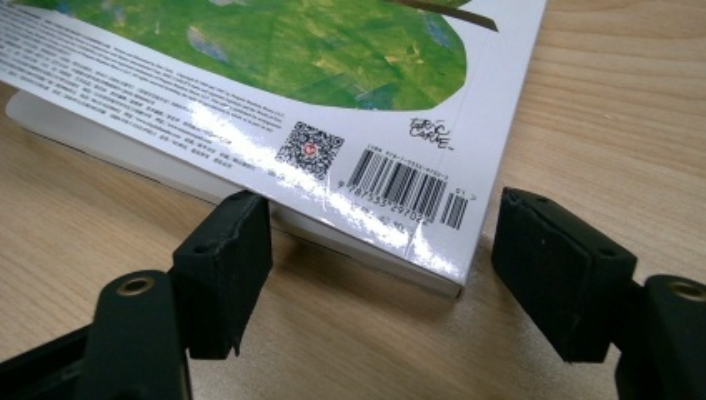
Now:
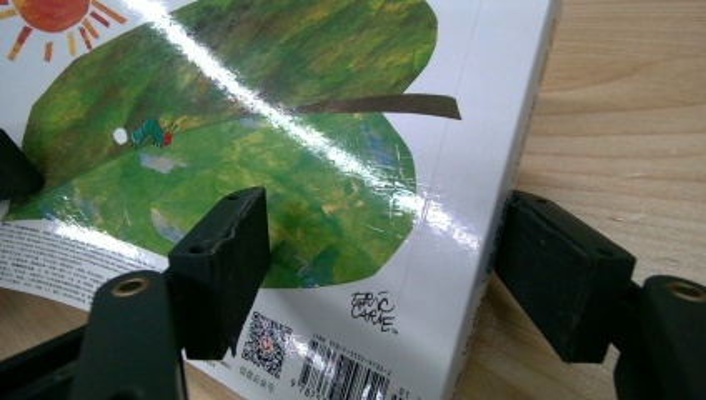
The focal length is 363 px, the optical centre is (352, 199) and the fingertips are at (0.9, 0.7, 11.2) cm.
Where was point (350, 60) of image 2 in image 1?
out of view
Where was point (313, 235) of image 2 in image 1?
[375, 74]
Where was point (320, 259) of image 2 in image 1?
[380, 90]
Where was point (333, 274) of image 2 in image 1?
[393, 102]
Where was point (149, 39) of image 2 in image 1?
out of view
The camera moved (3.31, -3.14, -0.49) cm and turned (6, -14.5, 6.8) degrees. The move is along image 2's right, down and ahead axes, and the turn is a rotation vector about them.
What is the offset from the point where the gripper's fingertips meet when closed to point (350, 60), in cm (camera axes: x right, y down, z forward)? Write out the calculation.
Same point in image 1: out of view, so can't triangulate
Estimated depth: about 9.1 cm
Right of the camera = (x - centre x) * depth / focal length = (350 - 352) * 9.1 / 363 = -0.1 cm
Down from the camera = (y - centre y) * depth / focal length = (60 - 199) * 9.1 / 363 = -3.5 cm
From the fingertips = (right, down, depth) - fingertips = (-0.1, -3.5, 9.1) - (0.9, 0.7, 11.2) = (-1.0, -4.2, -2.1) cm
Between the fingers? no
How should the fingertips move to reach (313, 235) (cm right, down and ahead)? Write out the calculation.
Same point in image 1: (375, 74)
Lens distortion: small
Corrected for the turn = (375, 74) rotated by (-6, 14.5, -6.8) degrees = (455, 103)
Parallax in x = 455 - 313 = 142 px
Pixels from centre = 455 - 352 = 103 px
Depth = (focal length * move right - pixels from centre * move ahead) / parallax = (363 * 3.31 - 103 * (-0.49)) / 142 = (1201.53 - (-50.47)) / 142 = 1252 / 142 = 8.8 cm
Right of the camera = (x - centre x) * depth / focal length = (313 - 352) * 8.8 / 363 = -0.9 cm
Down from the camera = (y - centre y) * depth / focal length = (235 - 199) * 8.8 / 363 = 0.9 cm
From the fingertips = (right, down, depth) - fingertips = (-0.9, 0.9, 8.8) - (0.9, 0.7, 11.2) = (-1.8, 0.2, -2.4) cm
Between the fingers? yes
